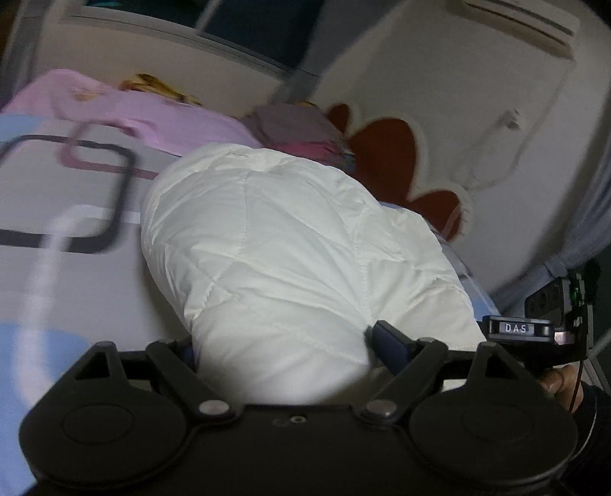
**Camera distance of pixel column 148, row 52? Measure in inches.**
Close to 46.4in.

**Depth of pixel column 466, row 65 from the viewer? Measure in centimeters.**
Estimated at 120.1cm.

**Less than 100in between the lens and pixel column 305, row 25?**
yes

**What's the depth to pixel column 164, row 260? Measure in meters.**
0.158m.

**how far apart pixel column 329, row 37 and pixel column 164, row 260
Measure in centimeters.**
It comes to 205.3cm.

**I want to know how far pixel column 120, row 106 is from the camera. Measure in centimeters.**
Depth: 54.1cm.

